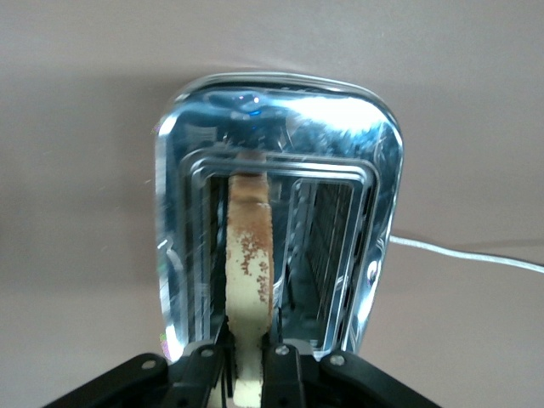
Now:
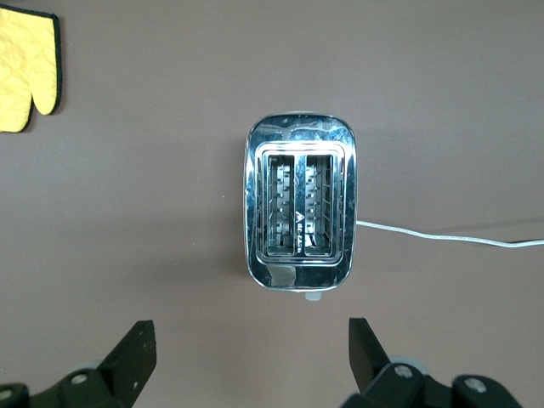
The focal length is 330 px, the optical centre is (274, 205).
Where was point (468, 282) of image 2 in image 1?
[491, 309]
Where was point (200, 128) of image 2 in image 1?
[96, 57]
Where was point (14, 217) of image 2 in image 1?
out of view
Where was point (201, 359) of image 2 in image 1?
hidden
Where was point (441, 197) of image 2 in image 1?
[488, 201]
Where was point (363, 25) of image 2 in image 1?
out of view
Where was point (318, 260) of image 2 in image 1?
hidden
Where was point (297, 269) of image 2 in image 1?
hidden
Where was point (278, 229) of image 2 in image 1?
hidden
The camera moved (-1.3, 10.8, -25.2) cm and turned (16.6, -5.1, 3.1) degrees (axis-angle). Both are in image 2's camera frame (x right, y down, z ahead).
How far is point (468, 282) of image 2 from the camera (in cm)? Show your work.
Same point in image 1: (491, 309)
Lens distortion: small
With the camera's turn undone = (491, 309) rotated by (-16.6, 5.1, -3.1) degrees = (584, 425)
Shift in y = 425 − 282 = 143 px
Pixels from centre = 425 − 205 = 220 px
Depth = (focal length × move down − pixels from centre × move ahead) / shift = (330 × 10.8 − 220 × (-25.2)) / 143 = (3564 − (-5544)) / 143 = 9108 / 143 = 63.7 cm
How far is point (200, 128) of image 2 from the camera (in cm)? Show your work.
Same point in image 1: (96, 57)
Lens distortion: small
With the camera's turn undone = (96, 57) rotated by (-16.6, 5.1, -3.1) degrees = (139, 173)
Shift in x = 139 − 200 = -61 px
Pixels from centre = 139 − 274 = -135 px
Depth = (focal length × move right − pixels from centre × move ahead) / shift = (330 × (-1.3) − (-135) × (-25.2)) / (-61) = (-429 − 3402) / (-61) = -3831 / (-61) = 62.8 cm
